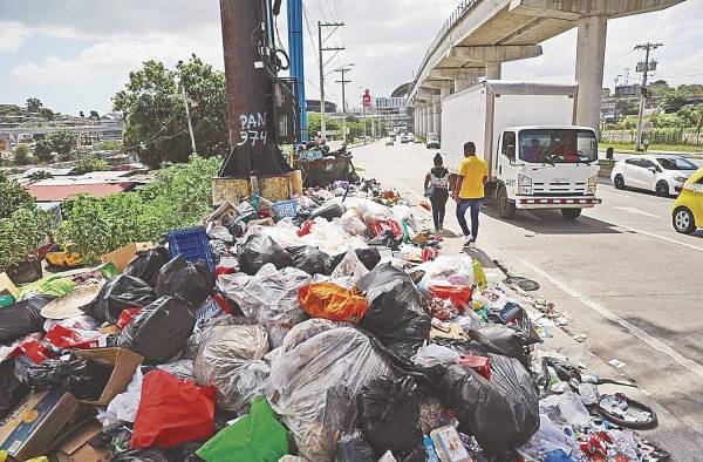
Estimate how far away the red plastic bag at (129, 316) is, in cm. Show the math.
Endpoints: (119, 329), (141, 307)
Real size ≈ 23.2 cm
Size in the image = √((141 - 119)² + (329 - 307)²) = 31 px
Focal length ≈ 510 px
Distance from the camera = focal length · real size / size in the image = 510 · 23.2 / 31 = 381.7 cm
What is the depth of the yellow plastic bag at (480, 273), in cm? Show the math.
Endpoints: (477, 259), (480, 288)
Real size ≈ 33.3 cm
Size in the image = √((480 - 477)² + (288 - 259)²) = 29 px
Distance from the camera = focal length · real size / size in the image = 510 · 33.3 / 29 = 585.6 cm
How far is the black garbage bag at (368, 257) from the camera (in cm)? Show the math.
Endpoints: (356, 249), (373, 269)
Real size ≈ 27.1 cm
Size in the image = √((373 - 356)² + (269 - 249)²) = 26 px
Distance from the camera = focal length · real size / size in the image = 510 · 27.1 / 26 = 531.6 cm
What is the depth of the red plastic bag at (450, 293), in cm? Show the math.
Endpoints: (428, 290), (471, 291)
Real size ≈ 41.5 cm
Size in the image = √((471 - 428)² + (291 - 290)²) = 43 px
Distance from the camera = focal length · real size / size in the image = 510 · 41.5 / 43 = 492.2 cm
